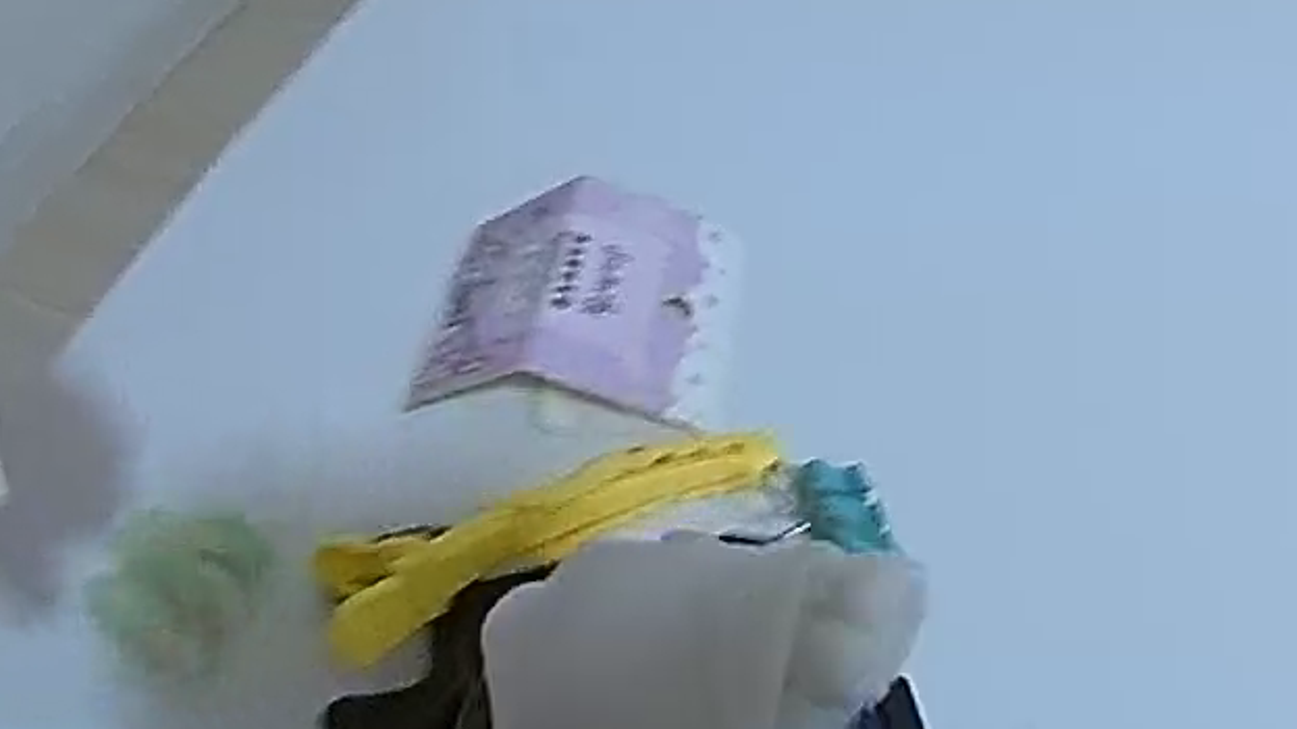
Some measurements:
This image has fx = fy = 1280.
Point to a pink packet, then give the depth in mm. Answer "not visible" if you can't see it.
x=587, y=310, 299 mm
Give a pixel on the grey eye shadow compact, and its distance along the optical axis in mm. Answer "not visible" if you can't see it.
not visible
